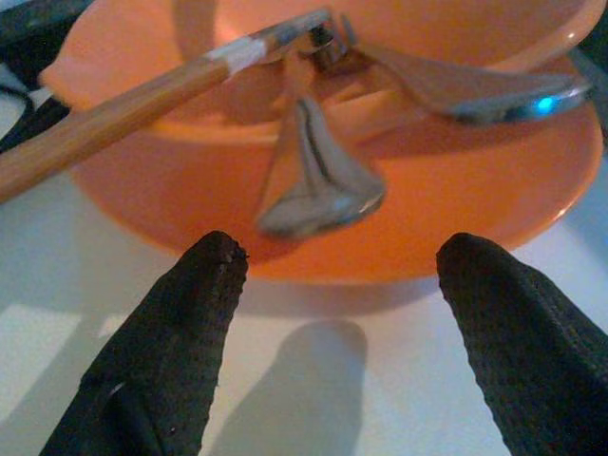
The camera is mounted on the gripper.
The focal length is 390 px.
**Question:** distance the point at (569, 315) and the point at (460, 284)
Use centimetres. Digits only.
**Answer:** 2.7

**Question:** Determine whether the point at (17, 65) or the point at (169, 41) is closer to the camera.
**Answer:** point at (169, 41)

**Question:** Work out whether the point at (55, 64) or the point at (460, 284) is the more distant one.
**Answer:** point at (55, 64)

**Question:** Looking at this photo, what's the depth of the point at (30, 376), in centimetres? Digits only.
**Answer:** 14.4

